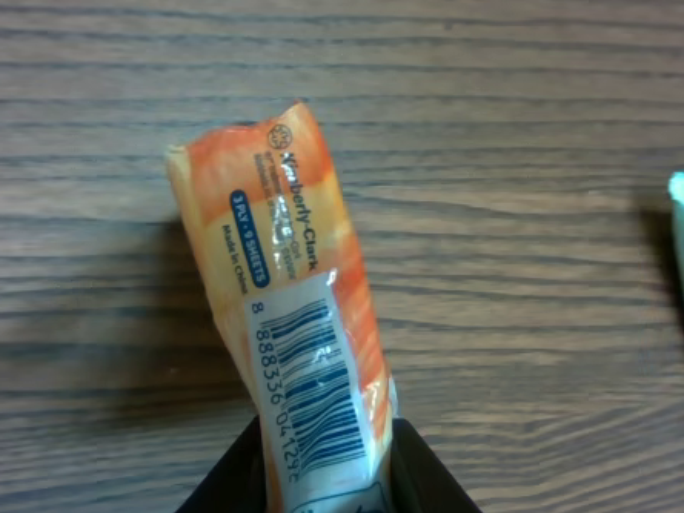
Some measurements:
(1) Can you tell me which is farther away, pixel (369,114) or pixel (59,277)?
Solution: Pixel (369,114).
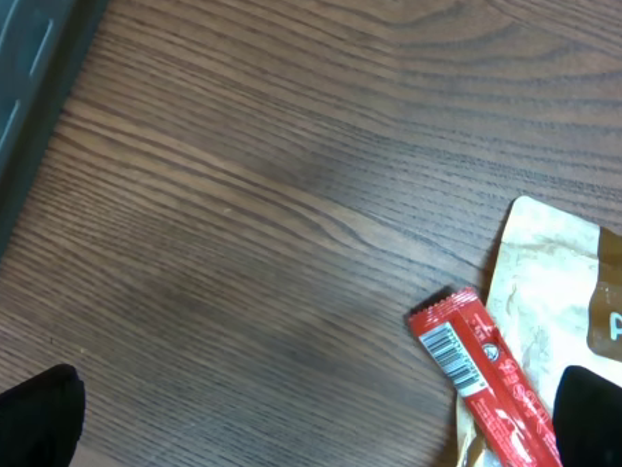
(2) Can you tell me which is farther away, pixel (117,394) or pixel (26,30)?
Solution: Pixel (117,394).
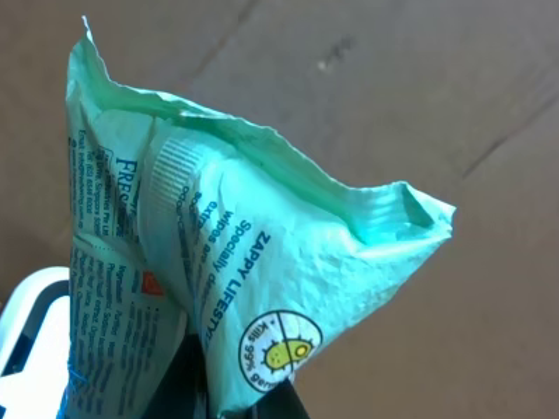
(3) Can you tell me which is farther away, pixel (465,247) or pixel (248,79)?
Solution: Pixel (465,247).
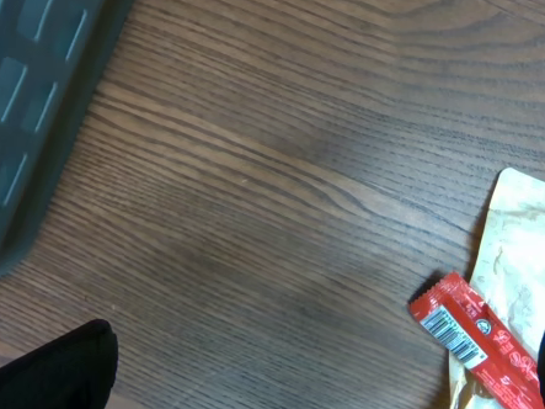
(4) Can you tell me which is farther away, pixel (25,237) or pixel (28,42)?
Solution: Pixel (25,237).
